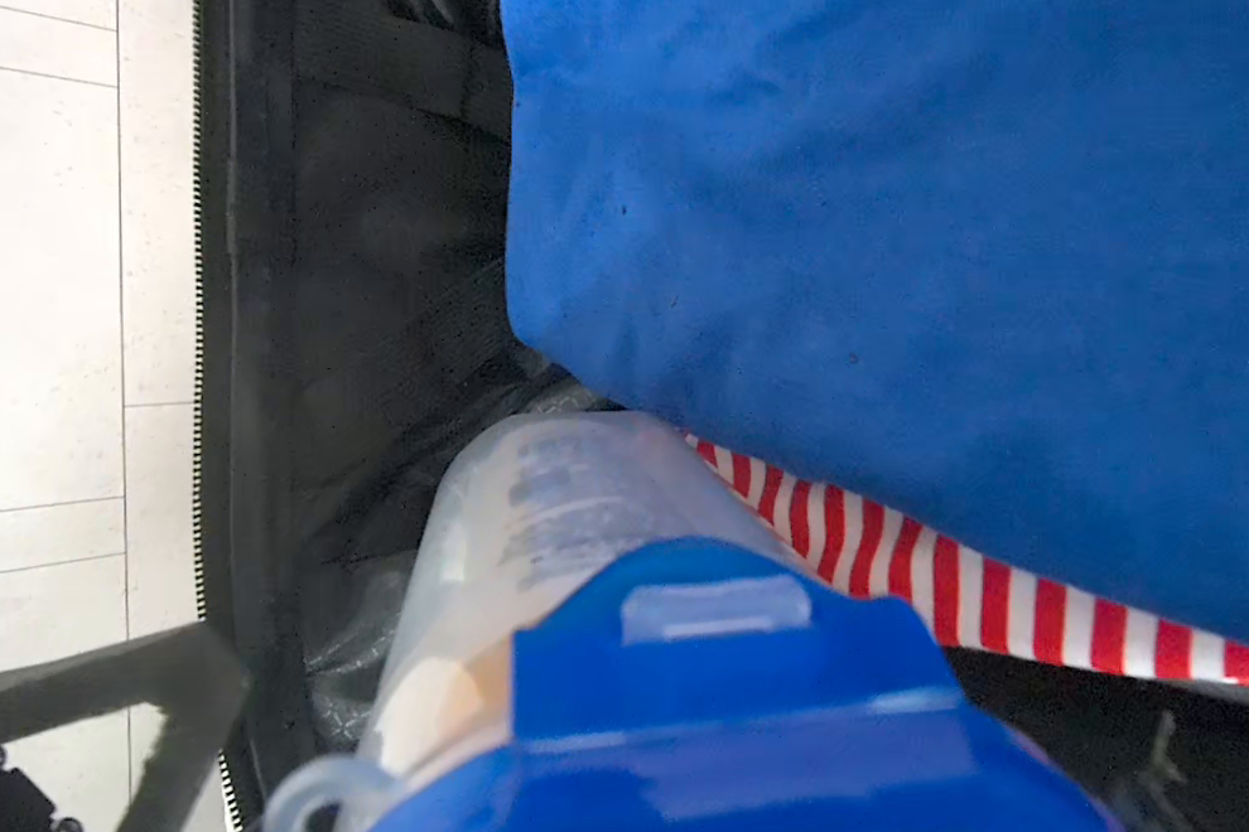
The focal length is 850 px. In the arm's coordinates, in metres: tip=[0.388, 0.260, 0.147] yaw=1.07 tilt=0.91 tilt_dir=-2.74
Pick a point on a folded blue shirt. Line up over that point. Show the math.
Folded blue shirt: at (1238, 49)
Spot straight below the gripper: (946, 690)
Gap right in the picture ≈ 0.044 m
Gap up in the picture ≈ 0.084 m
Picture right, in the arm's axes = (cos(yaw), sin(yaw)) = (cos(1.07), sin(1.07)) = (0.480, 0.877)
Picture up, in the arm's axes = (-sin(yaw), cos(yaw)) = (-0.877, 0.480)
Move = gap right × picture right + gap up × picture up = 0.044 × (0.480, 0.877) + 0.084 × (-0.877, 0.480) = (-0.053, 0.079) m
New position = tip + move = (0.388, 0.260) + (-0.053, 0.079) = (0.335, 0.339) m
Distance to move = √((-0.053)² + 0.079²) = 0.095 m
Lined up to begin with (within 0.02 m)? 0.095 ≥ 0.02, so no
